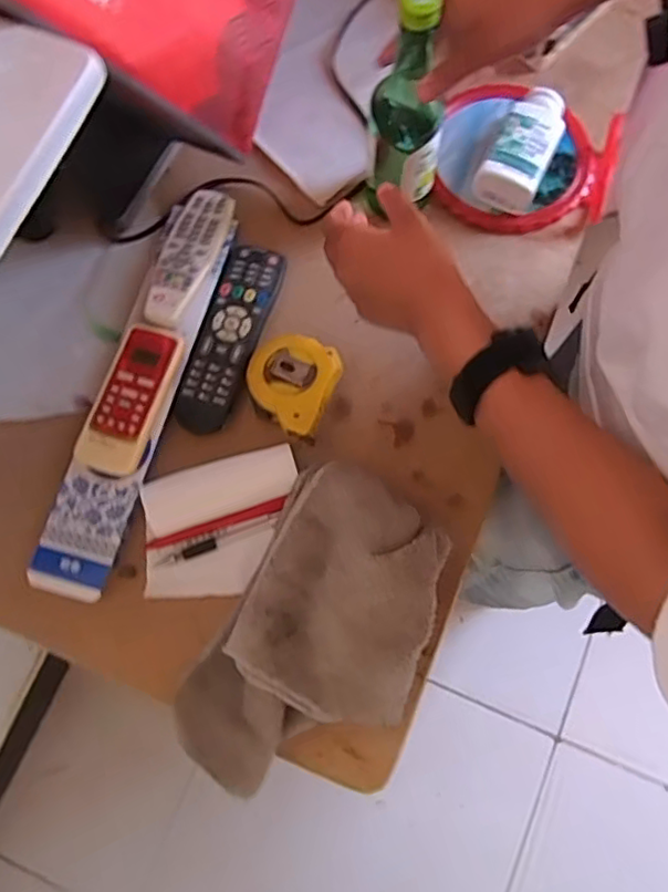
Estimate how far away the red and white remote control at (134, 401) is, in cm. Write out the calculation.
Edges: (160, 329), (99, 473)
True size across the line of sight ≈ 13.6 cm
Size in pixels = sqrt((160 - 99)^2 + (473 - 329)^2) = 156 px
Focal length ≈ 650 px
Depth = focal length * true size / size in pixels = 650 * 13.6 / 156 = 56.7 cm
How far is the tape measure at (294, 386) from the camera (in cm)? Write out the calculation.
Edges: (330, 346), (288, 435)
True size across the line of sight ≈ 8.8 cm
Size in pixels = sqrt((330 - 288)^2 + (435 - 346)^2) = 98 px
Depth = focal length * true size / size in pixels = 650 * 8.8 / 98 = 58.4 cm
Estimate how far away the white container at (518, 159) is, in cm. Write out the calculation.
Edges: (549, 88), (493, 210)
True size across the line of sight ≈ 13.3 cm
Size in pixels = sqrt((549 - 493)^2 + (210 - 88)^2) = 134 px
Depth = focal length * true size / size in pixels = 650 * 13.3 / 134 = 64.5 cm
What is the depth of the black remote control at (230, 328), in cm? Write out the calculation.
Edges: (264, 249), (193, 434)
True size across the line of sight ≈ 18.4 cm
Size in pixels = sqrt((264 - 193)^2 + (434 - 249)^2) = 198 px
Depth = focal length * true size / size in pixels = 650 * 18.4 / 198 = 60.4 cm
